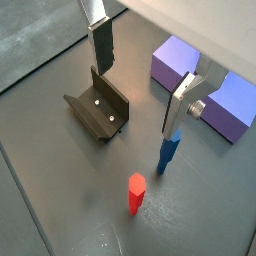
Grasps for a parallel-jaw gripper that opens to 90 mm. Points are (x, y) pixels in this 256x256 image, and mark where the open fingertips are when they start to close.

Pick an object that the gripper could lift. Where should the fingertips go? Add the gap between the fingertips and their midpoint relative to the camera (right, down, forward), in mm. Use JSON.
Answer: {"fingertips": [[120, 190], [151, 199]], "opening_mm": 44, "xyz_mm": [15, 70, 219]}

